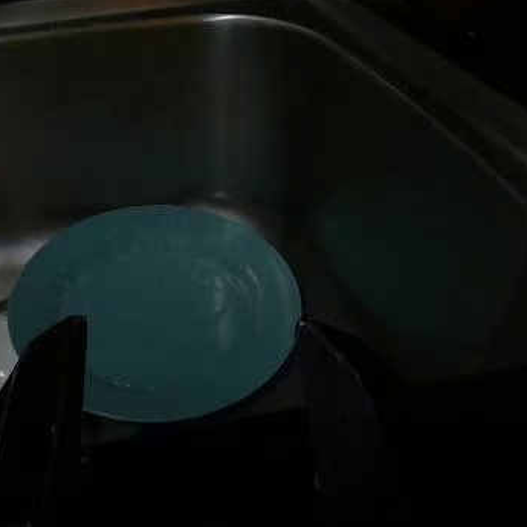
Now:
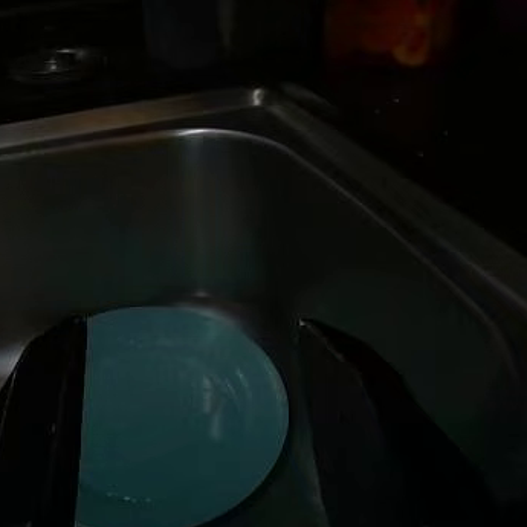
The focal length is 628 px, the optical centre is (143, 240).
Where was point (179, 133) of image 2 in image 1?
[208, 18]
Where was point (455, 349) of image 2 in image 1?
[488, 244]
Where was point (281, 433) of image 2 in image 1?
[292, 334]
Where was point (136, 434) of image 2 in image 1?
[145, 328]
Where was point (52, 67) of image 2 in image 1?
out of view
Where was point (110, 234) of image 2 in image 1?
[129, 126]
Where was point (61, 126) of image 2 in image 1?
[82, 4]
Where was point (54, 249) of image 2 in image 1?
[69, 139]
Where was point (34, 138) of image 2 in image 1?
[53, 16]
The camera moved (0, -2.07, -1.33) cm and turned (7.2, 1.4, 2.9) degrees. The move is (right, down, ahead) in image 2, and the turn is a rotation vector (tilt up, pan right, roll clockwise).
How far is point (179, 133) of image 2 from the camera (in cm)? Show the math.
Match in image 1: (208, 18)
Lens distortion: small
With the camera's turn undone = (208, 18) rotated by (-7.2, -1.4, -2.9) degrees = (182, 101)
Disparity in y = 101 − 133 = -32 px
Pixels from centre = 101 − 240 = -139 px
Depth = (focal length × move down − pixels from centre × move ahead) ÷ disparity = (628 × (-2.07) − (-139) × (-1.33)) ÷ (-32) = (-1299.96 − 184.87) ÷ (-32) = -1484.83 ÷ (-32) = 46.4 cm
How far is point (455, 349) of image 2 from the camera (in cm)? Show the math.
Match in image 1: (488, 244)
Lens distortion: small
With the camera's turn undone = (488, 244) rotated by (-7.2, -1.4, -2.9) degrees = (472, 306)
Disparity in y = 306 − 349 = -43 px
Pixels from centre = 306 − 240 = 66 px
Depth = (focal length × move down − pixels from centre × move ahead) ÷ disparity = (628 × (-2.07) − 66 × (-1.33)) ÷ (-43) = (-1299.96 − (-87.78)) ÷ (-43) = -1212.18 ÷ (-43) = 28.2 cm
